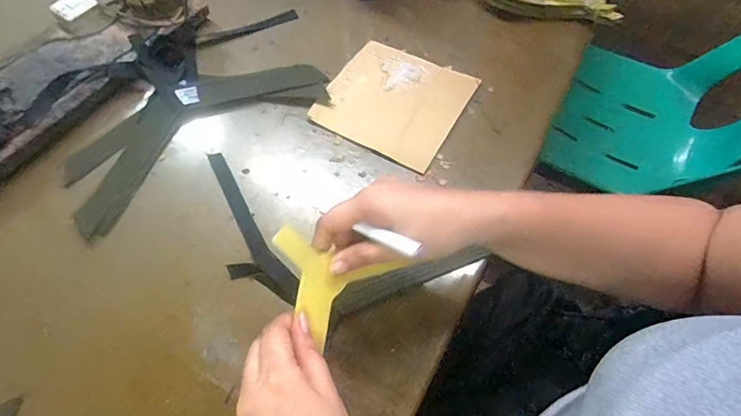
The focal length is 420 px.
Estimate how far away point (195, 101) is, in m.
0.502
